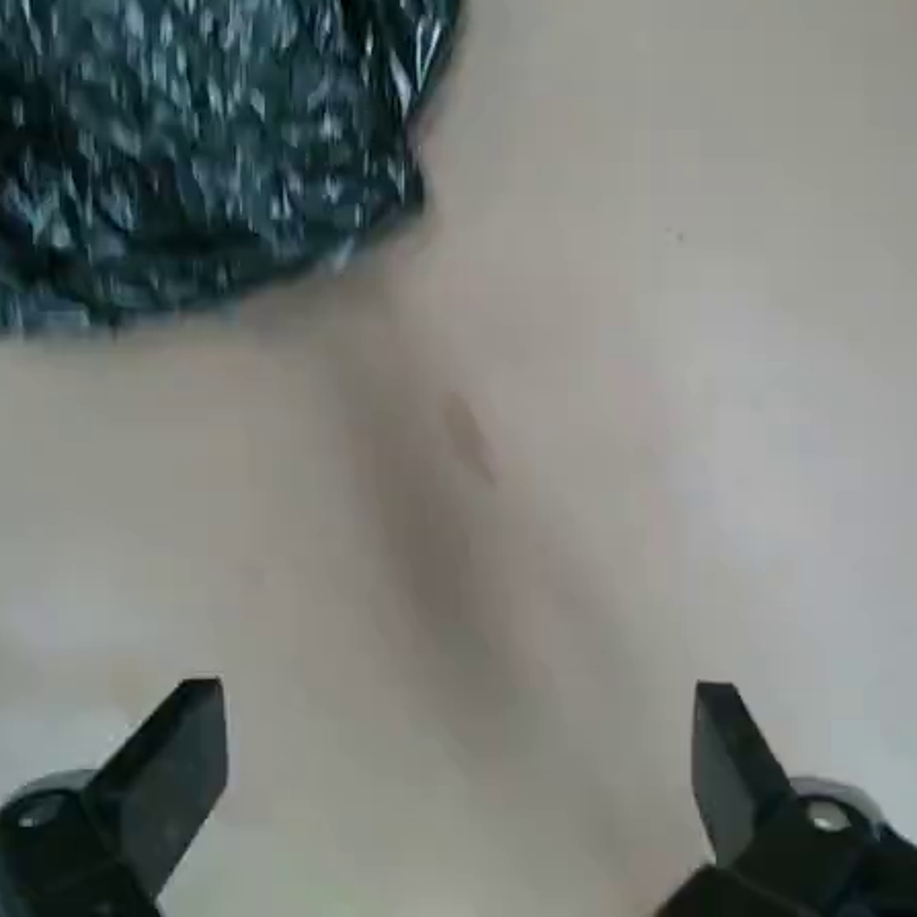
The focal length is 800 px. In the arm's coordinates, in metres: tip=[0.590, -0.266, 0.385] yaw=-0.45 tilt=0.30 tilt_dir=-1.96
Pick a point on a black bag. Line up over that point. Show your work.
Black bag: at (113, 128)
Where the gripper would land: (490, 266)
Error right in the image ~ -0.220 m
Error up in the image ~ 0.087 m
Image right, in the arm's axes = (cos(yaw), sin(yaw)) = (cos(-0.45), sin(-0.45)) = (0.900, -0.435)
Image up, in the arm's axes = (-sin(yaw), cos(yaw)) = (0.435, 0.900)
Move = error right * image right + error up * image up = -0.220 * (0.900, -0.435) + 0.087 * (0.435, 0.900) = (-0.160, 0.174) m
Goal = tip + move = (0.590, -0.266) + (-0.160, 0.174) = (0.430, -0.092) m
Length of the move = sqrt((-0.160)**2 + 0.174**2) = 0.236 m
Lined up to begin with (within 0.02 m)? 0.236 >= 0.02, so no
